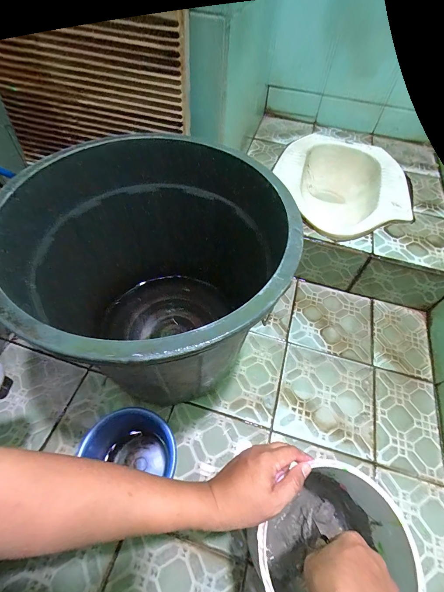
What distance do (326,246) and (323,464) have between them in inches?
18.23

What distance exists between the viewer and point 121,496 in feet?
0.92

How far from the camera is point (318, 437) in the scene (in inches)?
21.81

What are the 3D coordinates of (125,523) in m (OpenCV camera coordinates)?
(-0.094, 0.223, 0.275)

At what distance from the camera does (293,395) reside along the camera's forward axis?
600 millimetres

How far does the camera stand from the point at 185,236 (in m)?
0.60

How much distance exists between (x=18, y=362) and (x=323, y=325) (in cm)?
71.8

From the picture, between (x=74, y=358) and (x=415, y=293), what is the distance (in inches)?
29.85

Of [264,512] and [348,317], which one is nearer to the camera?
[264,512]

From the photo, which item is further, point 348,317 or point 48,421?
point 348,317

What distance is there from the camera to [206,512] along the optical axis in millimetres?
302

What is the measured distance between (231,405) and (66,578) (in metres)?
0.36

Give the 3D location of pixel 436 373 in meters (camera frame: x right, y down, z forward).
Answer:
(0.488, 0.175, 0.638)

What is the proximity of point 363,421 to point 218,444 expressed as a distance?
0.983ft

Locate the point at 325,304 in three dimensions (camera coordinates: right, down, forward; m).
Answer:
(0.275, 0.021, 0.746)

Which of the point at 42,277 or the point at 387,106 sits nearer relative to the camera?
the point at 42,277

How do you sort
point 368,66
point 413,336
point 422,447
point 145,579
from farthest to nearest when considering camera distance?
point 368,66 → point 413,336 → point 422,447 → point 145,579

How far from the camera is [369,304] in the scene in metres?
0.75

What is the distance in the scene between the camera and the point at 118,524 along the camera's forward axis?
10.76 inches

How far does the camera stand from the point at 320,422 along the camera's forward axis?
0.57 meters

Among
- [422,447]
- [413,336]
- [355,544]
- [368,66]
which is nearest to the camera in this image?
[355,544]

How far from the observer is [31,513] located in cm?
24.4

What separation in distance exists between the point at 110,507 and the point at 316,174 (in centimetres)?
103.8
